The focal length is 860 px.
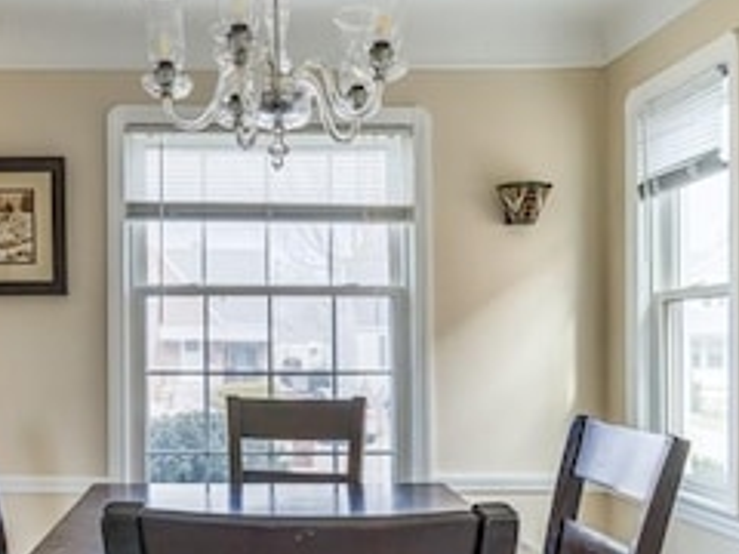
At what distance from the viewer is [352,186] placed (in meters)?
3.50

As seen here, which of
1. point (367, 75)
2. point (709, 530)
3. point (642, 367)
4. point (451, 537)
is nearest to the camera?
point (451, 537)

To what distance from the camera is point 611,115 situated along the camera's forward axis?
3615mm

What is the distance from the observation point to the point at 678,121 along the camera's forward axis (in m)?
3.17

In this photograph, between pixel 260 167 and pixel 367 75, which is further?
pixel 260 167

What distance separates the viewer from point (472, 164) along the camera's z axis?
3565 millimetres

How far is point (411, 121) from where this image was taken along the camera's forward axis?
3.52 metres

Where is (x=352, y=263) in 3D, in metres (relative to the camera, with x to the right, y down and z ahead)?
(-0.09, -0.04, 3.48)

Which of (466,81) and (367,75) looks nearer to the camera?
(367,75)

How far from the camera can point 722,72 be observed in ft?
9.56

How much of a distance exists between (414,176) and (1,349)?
1753mm

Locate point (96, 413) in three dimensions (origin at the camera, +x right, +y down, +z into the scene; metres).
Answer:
(-1.07, 0.54, 3.20)

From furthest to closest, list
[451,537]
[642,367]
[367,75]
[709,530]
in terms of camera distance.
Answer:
[642,367], [709,530], [367,75], [451,537]

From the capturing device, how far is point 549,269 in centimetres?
357

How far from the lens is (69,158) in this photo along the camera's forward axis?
3.28 meters

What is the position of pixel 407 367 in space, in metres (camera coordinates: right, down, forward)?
(0.13, 0.37, 3.46)

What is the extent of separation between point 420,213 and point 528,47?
76 centimetres

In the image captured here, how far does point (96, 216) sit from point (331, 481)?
143cm

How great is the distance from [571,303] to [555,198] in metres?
0.41

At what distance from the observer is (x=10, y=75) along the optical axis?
327cm

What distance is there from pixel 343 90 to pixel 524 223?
1.78 metres

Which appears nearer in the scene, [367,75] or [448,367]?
[367,75]

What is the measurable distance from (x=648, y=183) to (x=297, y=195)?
1261 mm
